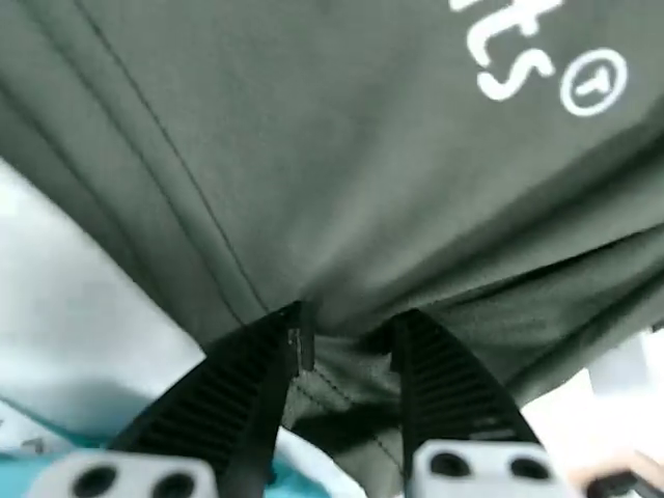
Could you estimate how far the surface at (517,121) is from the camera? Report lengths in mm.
107 mm.
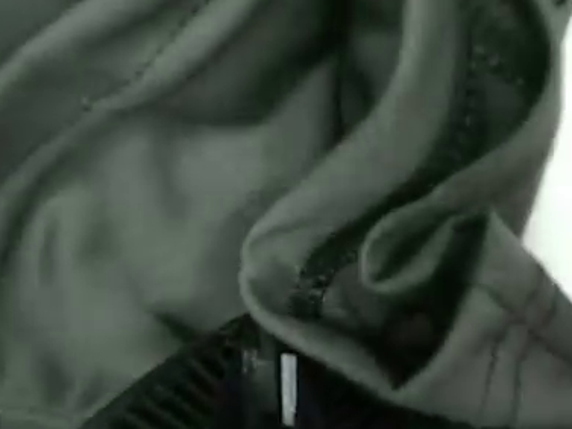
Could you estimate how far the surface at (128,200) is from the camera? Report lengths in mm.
122 mm.
